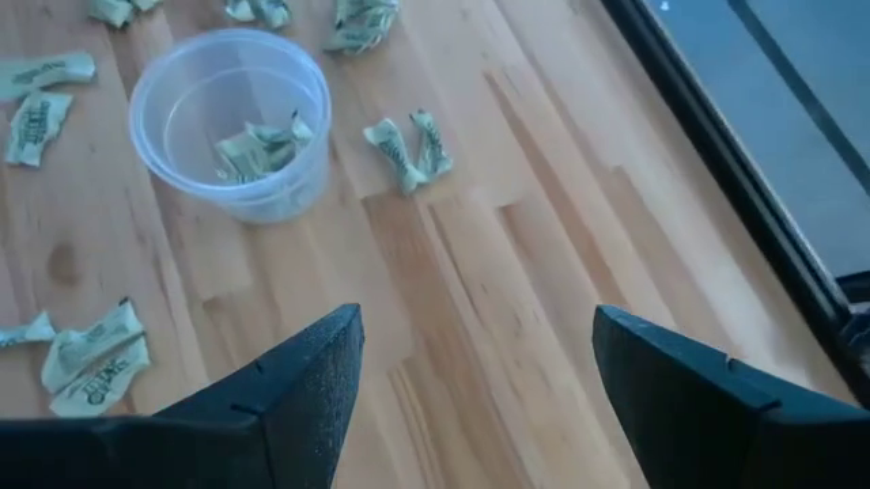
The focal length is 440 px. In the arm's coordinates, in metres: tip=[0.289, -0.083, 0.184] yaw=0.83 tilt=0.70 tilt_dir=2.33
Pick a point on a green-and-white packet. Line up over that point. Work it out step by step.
Green-and-white packet: at (37, 120)
Spot straight below the gripper: (443, 370)
Error right in the image ≈ -0.293 m
Error up in the image ≈ 0.168 m
Image right, in the arm's axes = (cos(yaw), sin(yaw)) = (cos(0.83), sin(0.83)) = (0.675, 0.738)
Image up, in the arm's axes = (-sin(yaw), cos(yaw)) = (-0.738, 0.675)
Move = error right × image right + error up × image up = -0.293 × (0.675, 0.738) + 0.168 × (-0.738, 0.675) = (-0.322, -0.103) m
Target = tip + move = (0.289, -0.083) + (-0.322, -0.103) = (-0.033, -0.186) m
Distance to move = √((-0.322)² + (-0.103)²) = 0.338 m
Lined up already (within 0.02 m)? 0.338 ≥ 0.02, so no
